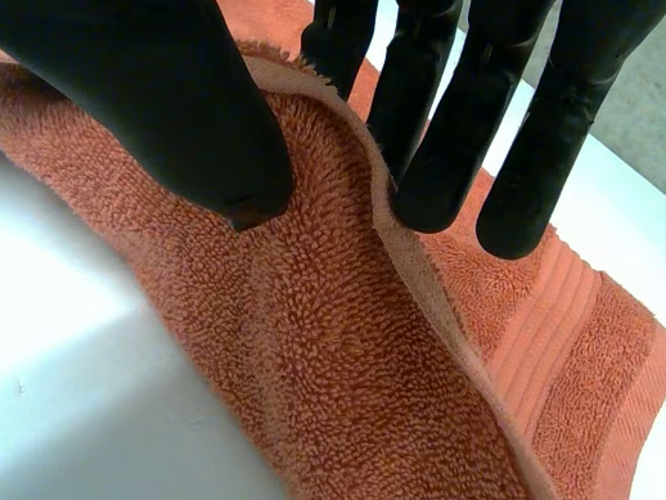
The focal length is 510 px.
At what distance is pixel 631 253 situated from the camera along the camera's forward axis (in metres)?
0.399

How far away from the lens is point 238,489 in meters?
0.149

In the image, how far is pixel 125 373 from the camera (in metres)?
0.155

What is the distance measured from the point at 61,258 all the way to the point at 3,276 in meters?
0.017

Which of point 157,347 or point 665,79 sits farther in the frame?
point 665,79

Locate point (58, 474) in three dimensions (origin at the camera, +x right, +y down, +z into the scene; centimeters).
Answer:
(-7.2, 5.9, 13.5)

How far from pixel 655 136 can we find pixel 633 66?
0.086 meters

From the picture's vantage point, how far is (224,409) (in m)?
0.157

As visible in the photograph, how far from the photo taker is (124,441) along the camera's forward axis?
145 millimetres

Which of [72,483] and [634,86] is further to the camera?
[634,86]

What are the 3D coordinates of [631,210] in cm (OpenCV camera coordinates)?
(29.1, -3.9, 47.8)

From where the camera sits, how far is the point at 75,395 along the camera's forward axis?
14.7cm

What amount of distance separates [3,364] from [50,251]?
4.0cm

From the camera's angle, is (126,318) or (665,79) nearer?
(126,318)

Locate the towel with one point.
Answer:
(334,365)

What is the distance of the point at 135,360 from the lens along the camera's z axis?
158 mm

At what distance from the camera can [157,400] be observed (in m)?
0.155
